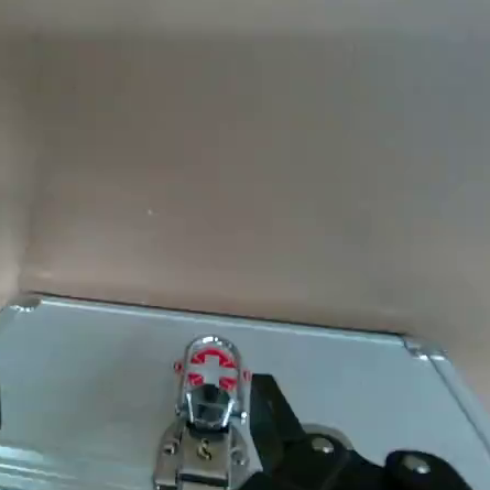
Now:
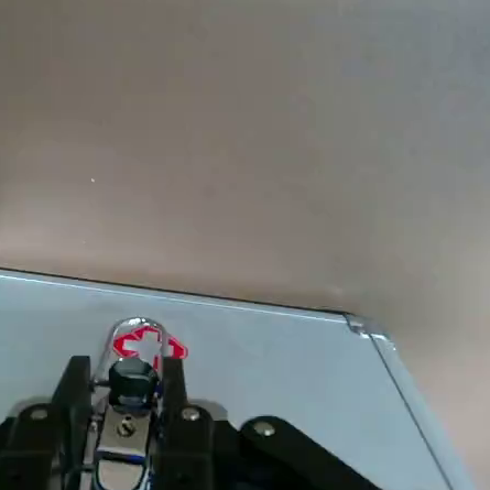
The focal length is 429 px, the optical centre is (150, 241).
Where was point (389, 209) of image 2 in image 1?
[442, 232]
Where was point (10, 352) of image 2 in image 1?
[84, 378]
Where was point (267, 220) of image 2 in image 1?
[320, 245]
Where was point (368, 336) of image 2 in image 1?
[427, 358]
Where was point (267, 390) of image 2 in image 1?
[333, 412]
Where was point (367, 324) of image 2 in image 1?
[424, 345]
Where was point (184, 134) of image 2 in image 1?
[239, 167]
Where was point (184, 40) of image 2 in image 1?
[239, 80]
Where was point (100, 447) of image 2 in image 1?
[183, 470]
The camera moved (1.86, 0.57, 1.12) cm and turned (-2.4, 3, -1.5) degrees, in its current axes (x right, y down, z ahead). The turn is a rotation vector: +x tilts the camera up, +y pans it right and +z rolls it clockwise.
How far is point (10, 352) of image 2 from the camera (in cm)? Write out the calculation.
Match in image 1: (84, 378)
Lens distortion: small
Without the rotation = (84, 378) rotated by (2.4, -3, 1.5) degrees = (58, 358)
Shift in x = 58 - 10 = 48 px
Pixels from centre = 58 - 150 = -92 px
Depth = (focal length · move right - pixels from centre · move ahead) / shift = (429 · 1.86 - (-92) · 1.12) / 48 = (797.94 - (-103.04)) / 48 = 900.98 / 48 = 18.8 cm
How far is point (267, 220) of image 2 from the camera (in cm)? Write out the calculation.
Match in image 1: (320, 245)
Lens distortion: small
Without the rotation = (320, 245) rotated by (2.4, -3, 1.5) degrees = (295, 231)
Shift in x = 295 - 267 = 28 px
Pixels from centre = 295 - 150 = 145 px
Depth = (focal length · move right - pixels from centre · move ahead) / shift = (429 · 1.86 - 145 · 1.12) / 28 = (797.94 - 162.4) / 28 = 635.54 / 28 = 22.7 cm
